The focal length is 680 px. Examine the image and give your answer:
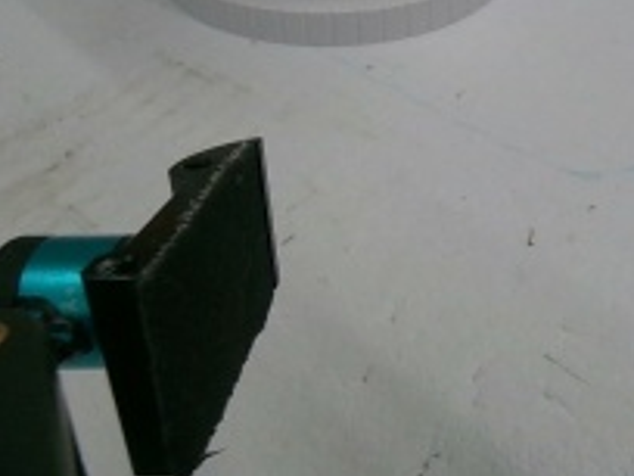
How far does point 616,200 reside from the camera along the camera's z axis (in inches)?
7.86

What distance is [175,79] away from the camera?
265 mm

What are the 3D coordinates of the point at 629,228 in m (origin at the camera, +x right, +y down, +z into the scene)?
(0.095, -0.003, 0.192)

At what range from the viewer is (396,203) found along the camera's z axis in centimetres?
21.1

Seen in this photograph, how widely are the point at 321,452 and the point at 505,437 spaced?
0.043 m

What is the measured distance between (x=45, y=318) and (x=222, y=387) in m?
0.025

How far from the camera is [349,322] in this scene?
18.5 cm

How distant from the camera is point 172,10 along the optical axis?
0.977 feet

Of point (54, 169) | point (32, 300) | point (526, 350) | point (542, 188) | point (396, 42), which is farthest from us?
point (396, 42)

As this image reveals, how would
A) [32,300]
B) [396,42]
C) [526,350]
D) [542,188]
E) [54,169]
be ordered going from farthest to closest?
[396,42] → [54,169] → [542,188] → [526,350] → [32,300]

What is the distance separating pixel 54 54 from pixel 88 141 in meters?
0.059

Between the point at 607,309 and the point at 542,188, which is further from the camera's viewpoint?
the point at 542,188

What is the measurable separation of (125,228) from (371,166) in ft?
0.252

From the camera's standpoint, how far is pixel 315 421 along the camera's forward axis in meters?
0.168

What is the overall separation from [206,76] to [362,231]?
0.100 m

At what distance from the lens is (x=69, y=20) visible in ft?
0.981

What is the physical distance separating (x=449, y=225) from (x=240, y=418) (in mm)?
81

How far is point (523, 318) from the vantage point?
0.581 feet

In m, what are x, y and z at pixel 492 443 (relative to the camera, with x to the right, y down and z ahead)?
(0.042, 0.049, 0.157)

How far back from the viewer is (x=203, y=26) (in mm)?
288

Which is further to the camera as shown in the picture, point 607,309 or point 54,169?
point 54,169

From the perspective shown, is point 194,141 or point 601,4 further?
point 601,4

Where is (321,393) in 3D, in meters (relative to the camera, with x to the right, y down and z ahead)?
(0.002, 0.039, 0.172)
